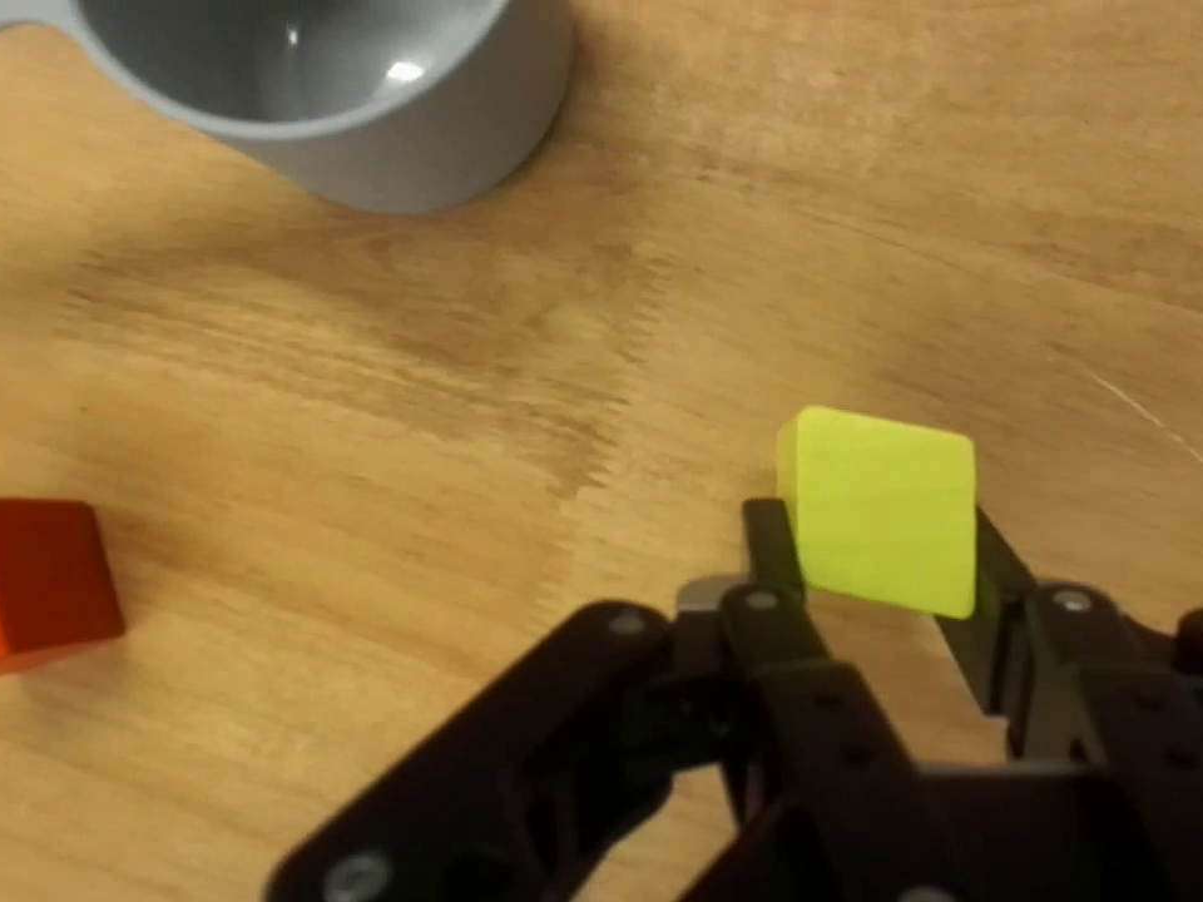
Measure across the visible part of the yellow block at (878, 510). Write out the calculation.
Actual size ≈ 2.9 cm
Endpoints: (861, 599), (896, 421)
Size in the image = √((896 − 861)² + (599 − 421)²) = 181 px
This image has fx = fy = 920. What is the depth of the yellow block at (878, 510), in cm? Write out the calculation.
Distance from the camera = focal length × actual size ÷ size in the image = 920 × 2.9 ÷ 181 = 14.7 cm
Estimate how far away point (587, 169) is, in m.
0.21
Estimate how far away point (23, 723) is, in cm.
20.8
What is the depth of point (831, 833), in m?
0.08
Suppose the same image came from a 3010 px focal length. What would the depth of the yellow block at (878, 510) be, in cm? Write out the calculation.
Distance from the camera = focal length × actual size ÷ size in the image = 3010 × 2.9 ÷ 181 = 48.2 cm
